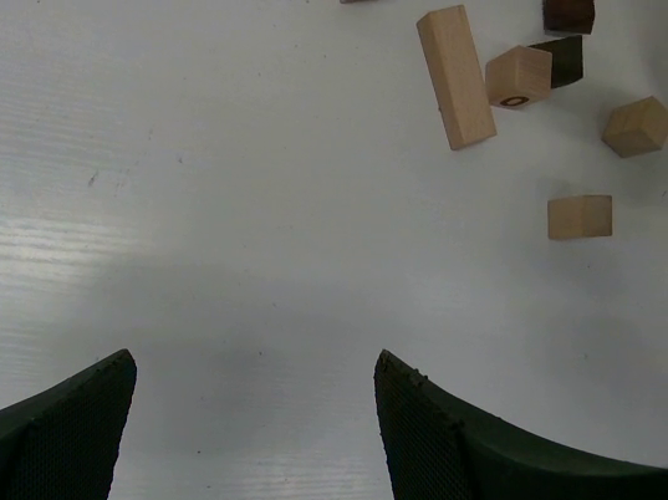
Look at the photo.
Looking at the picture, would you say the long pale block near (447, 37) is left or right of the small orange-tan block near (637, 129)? left
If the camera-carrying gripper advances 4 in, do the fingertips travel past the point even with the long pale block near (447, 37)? No.
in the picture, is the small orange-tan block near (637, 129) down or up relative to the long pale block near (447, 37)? down
